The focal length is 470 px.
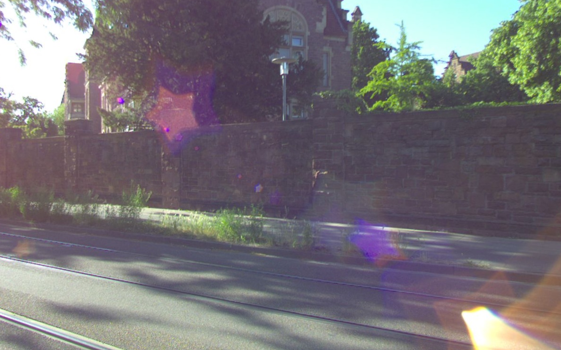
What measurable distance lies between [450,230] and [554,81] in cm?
886

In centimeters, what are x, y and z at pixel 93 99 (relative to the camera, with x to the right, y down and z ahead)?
(-2659, -1045, 6395)

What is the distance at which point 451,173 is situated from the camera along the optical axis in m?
9.54

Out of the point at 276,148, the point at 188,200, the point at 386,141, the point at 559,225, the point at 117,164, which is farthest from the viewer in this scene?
the point at 117,164

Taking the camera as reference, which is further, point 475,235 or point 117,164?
point 117,164

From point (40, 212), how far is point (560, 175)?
10804mm

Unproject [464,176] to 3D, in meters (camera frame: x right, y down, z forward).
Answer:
(3.37, 0.01, 9.37)

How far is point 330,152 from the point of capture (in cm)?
1065

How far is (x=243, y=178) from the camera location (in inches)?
470

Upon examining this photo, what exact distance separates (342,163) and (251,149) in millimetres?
2442

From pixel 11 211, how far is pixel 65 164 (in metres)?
3.94

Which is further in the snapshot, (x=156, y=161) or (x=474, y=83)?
(x=474, y=83)

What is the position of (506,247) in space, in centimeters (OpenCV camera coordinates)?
(349, 109, 807)

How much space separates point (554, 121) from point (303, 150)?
4702 mm

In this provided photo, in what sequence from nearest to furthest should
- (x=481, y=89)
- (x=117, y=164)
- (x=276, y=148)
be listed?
(x=276, y=148) → (x=117, y=164) → (x=481, y=89)

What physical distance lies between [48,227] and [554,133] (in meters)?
10.2

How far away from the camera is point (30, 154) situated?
17.0m

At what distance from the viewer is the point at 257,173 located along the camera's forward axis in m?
11.7

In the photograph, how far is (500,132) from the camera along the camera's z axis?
9.11 metres

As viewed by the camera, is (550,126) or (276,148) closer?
(550,126)

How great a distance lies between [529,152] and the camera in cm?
890

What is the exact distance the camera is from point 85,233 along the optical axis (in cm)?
981

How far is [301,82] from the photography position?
1982cm
